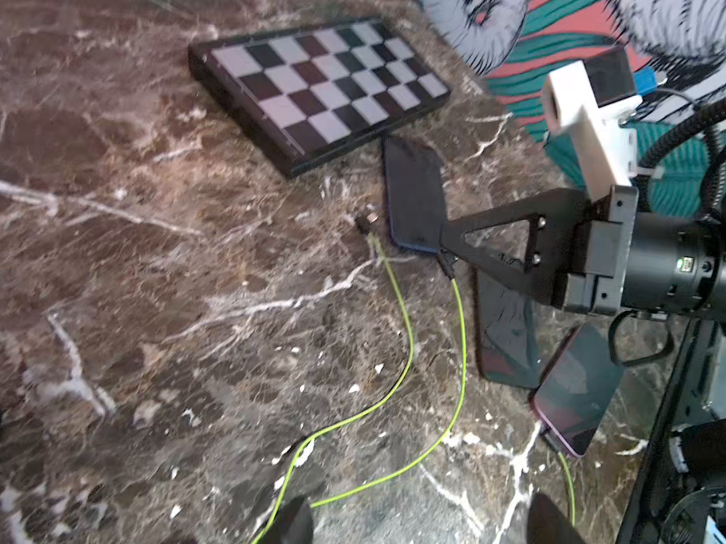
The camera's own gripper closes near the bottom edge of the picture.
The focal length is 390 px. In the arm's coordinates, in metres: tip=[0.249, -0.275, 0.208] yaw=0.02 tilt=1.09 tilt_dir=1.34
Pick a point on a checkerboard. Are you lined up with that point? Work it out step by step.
Checkerboard: pixel (318, 88)
Spot straight below the gripper: (285, 541)
Gap right in the image ≈ -0.039 m, ignoring height (the point only appears right of the landing spot because of the viewpoint)
Gap up in the image ≈ 0.382 m
Image right, in the arm's axes = (cos(yaw), sin(yaw)) = (cos(0.02), sin(0.02)) = (1.000, 0.020)
Image up, in the arm's axes = (-sin(yaw), cos(yaw)) = (-0.020, 1.000)
Move = gap right × image right + gap up × image up = -0.039 × (1.000, 0.020) + 0.382 × (-0.020, 1.000) = (-0.047, 0.381) m
Goal = tip + move = (0.249, -0.275) + (-0.047, 0.381) = (0.202, 0.106) m
Length of the move = √((-0.047)² + 0.381²) = 0.384 m
Lined up (within 0.02 m)? 0.384 ≥ 0.02, so no
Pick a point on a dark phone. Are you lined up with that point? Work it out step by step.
Dark phone: pixel (582, 381)
Spot straight below the gripper: (285, 541)
Gap right in the image ≈ 0.286 m
Gap up in the image ≈ 0.141 m
Image right, in the arm's axes = (cos(yaw), sin(yaw)) = (cos(0.02), sin(0.02)) = (1.000, 0.020)
Image up, in the arm's axes = (-sin(yaw), cos(yaw)) = (-0.020, 1.000)
Move = gap right × image right + gap up × image up = 0.286 × (1.000, 0.020) + 0.141 × (-0.020, 1.000) = (0.283, 0.147) m
Goal = tip + move = (0.249, -0.275) + (0.283, 0.147) = (0.532, -0.128) m
Length of the move = √(0.283² + 0.147²) = 0.319 m
Lined up (within 0.02 m)? 0.319 ≥ 0.02, so no
